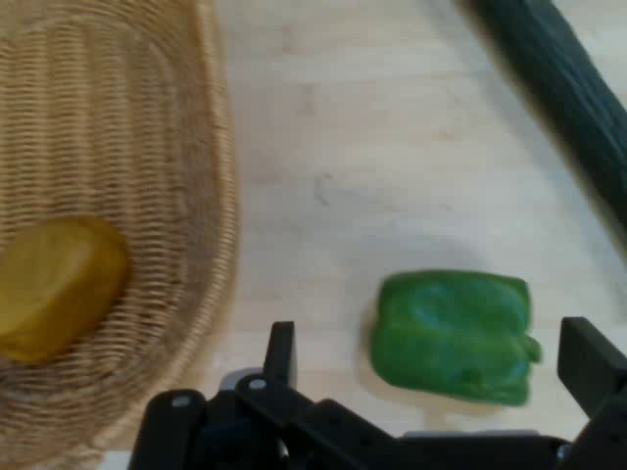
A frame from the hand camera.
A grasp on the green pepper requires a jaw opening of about 3.3 inches.
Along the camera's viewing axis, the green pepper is 11.7 inches out.
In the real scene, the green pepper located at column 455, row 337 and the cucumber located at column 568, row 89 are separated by 6.6 inches, point to point.
